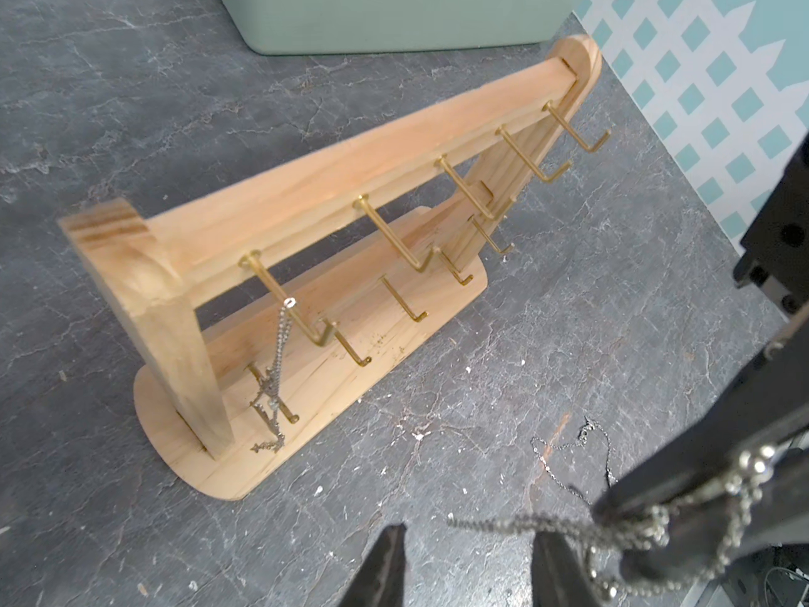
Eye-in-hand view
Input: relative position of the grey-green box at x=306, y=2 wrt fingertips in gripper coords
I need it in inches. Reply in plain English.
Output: About 5.0 inches to the left, 5.7 inches up and 13.2 inches forward.
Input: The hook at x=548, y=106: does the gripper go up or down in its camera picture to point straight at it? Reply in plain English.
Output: Shift up, then it points at the hook at x=548, y=106.
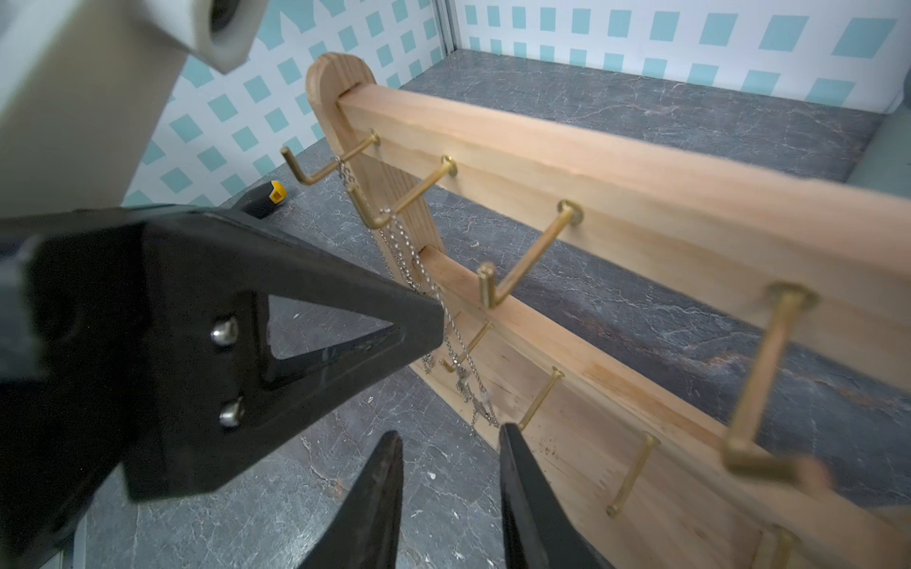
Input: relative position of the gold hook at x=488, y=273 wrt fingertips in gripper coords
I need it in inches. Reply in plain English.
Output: About 0.3 inches to the right, 2.5 inches up and 0.5 inches back.
